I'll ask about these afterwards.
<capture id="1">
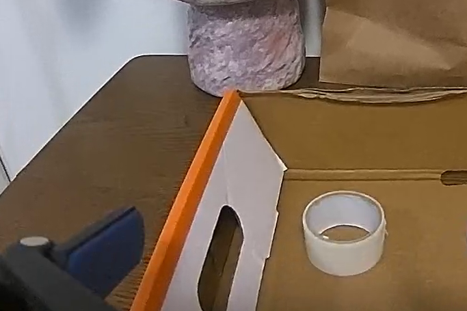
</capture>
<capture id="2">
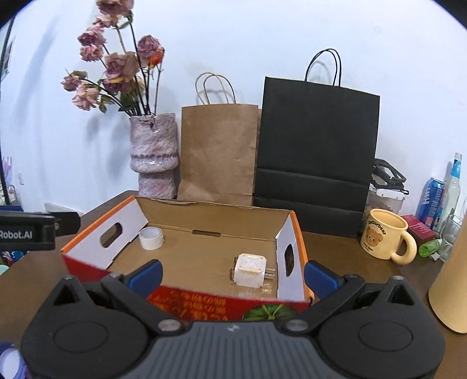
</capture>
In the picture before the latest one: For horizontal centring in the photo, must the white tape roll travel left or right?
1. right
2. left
2.

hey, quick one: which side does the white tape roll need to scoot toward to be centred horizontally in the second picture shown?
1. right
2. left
1.

